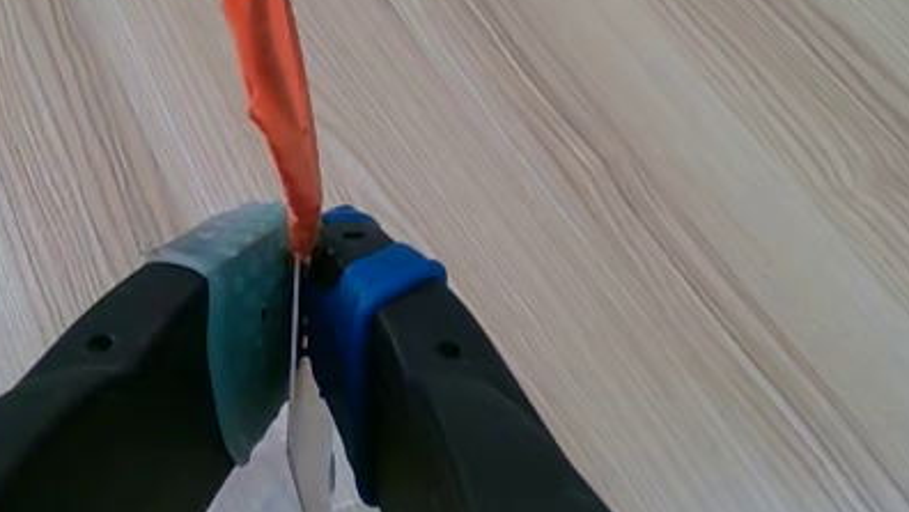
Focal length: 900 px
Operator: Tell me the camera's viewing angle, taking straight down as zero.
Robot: 23 degrees
